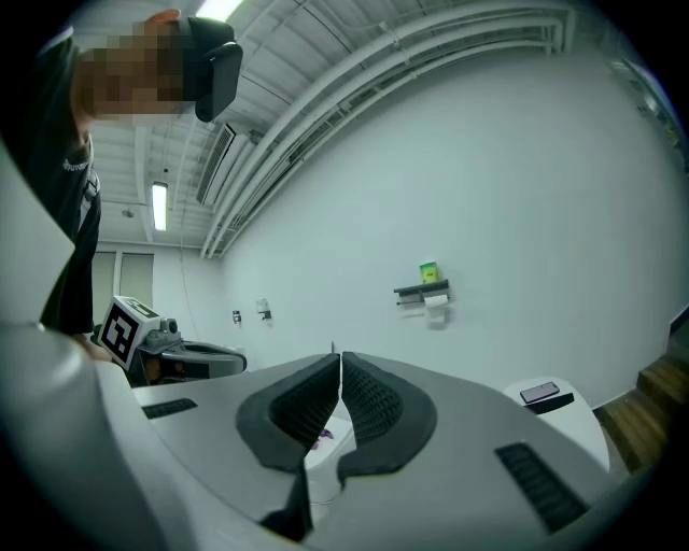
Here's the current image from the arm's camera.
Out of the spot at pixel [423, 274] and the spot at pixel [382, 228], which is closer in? The spot at pixel [423, 274].
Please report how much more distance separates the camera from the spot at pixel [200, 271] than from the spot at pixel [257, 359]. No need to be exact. 0.8 m.
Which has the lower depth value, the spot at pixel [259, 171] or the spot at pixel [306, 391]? The spot at pixel [306, 391].
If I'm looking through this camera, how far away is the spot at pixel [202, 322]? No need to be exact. 2.7 m.
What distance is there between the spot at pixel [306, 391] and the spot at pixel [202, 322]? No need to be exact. 4.1 m.
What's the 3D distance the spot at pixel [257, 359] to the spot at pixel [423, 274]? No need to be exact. 2.5 m.
